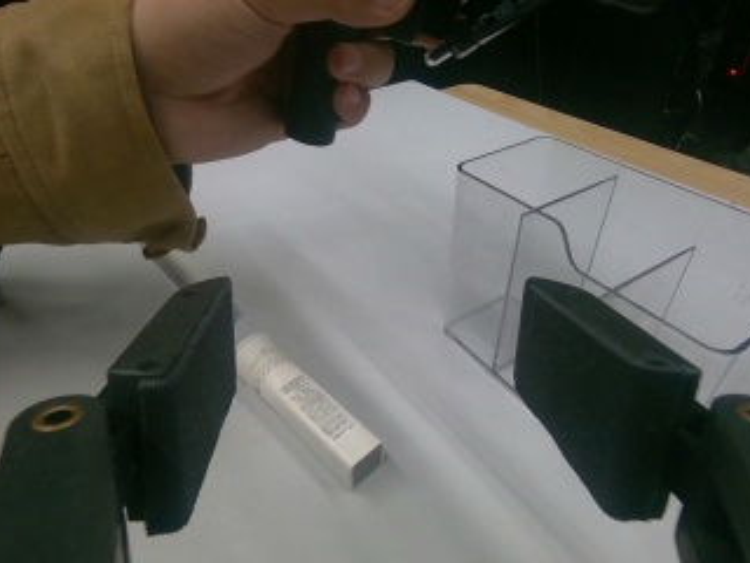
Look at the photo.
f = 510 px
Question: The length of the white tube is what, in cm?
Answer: 9.0

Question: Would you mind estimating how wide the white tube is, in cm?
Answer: 2.1

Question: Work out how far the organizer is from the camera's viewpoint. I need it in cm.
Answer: 22.5

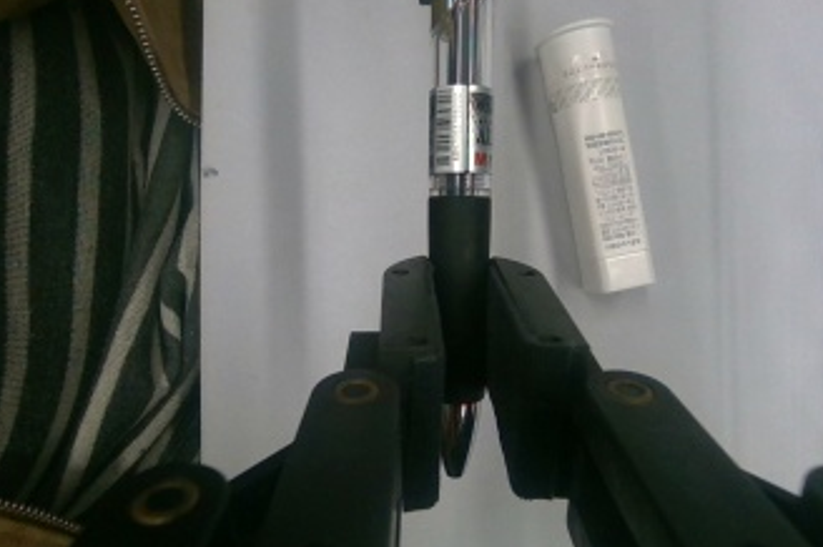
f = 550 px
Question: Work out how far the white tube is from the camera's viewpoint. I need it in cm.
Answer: 17.5

